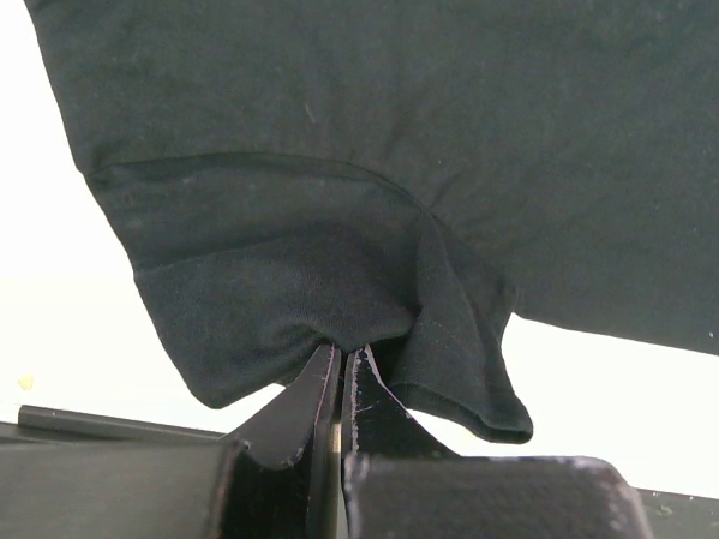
### The point at (372, 288) — depth in inches?
I'd estimate 8.1 inches.

### What's the camera depth reading for the point at (436, 305) in inches?
The depth is 8.5 inches.

### distance from camera to the point at (24, 407) in inches?
Maybe 10.1 inches.

